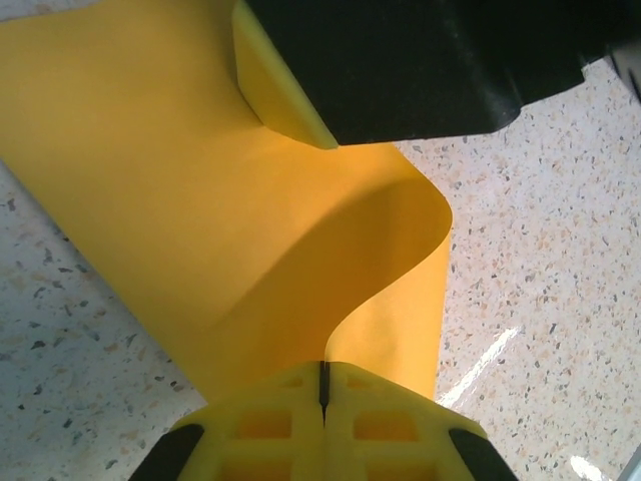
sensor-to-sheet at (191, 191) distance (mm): 108
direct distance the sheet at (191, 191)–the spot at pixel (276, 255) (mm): 31
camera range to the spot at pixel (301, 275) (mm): 123
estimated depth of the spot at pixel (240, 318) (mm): 114
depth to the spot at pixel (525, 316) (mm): 167
